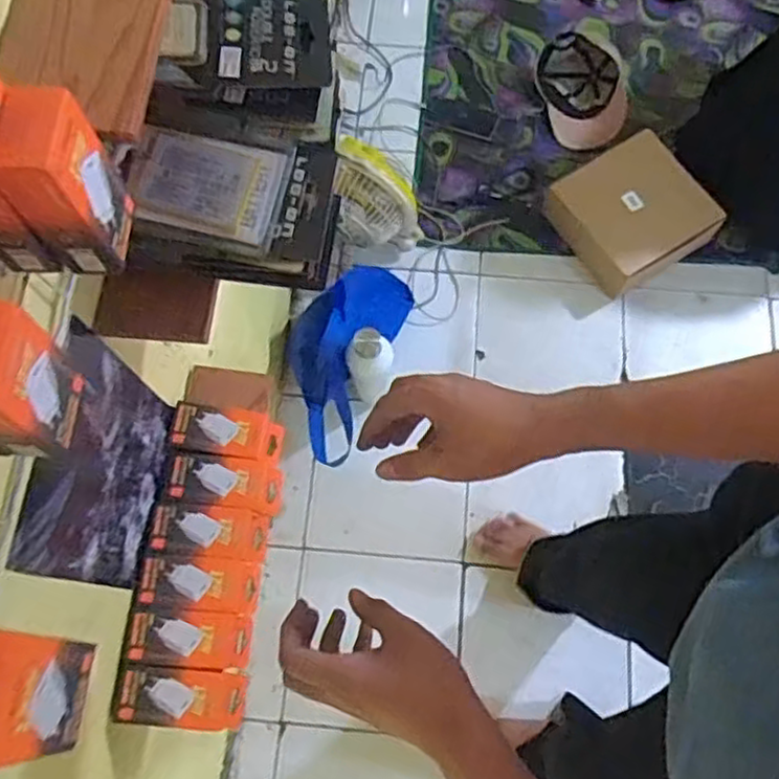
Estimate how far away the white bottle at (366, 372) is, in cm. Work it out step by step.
Edges: (375, 330), (363, 403)
Actual size ~ 13.2 cm
Apparent size = sqrt((375 - 363)**2 + (403 - 330)**2) = 74 px
Focal length ~ 730 px
Depth = focal length * actual size / apparent size = 730 * 13.2 / 74 = 130.2 cm
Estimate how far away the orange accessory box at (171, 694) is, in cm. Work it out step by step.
Edges: (114, 694), (245, 704)
Actual size ~ 13.5 cm
Apparent size = sqrt((245 - 114)**2 + (704 - 694)**2) = 131 px
Depth = focal length * actual size / apparent size = 730 * 13.5 / 131 = 75.2 cm
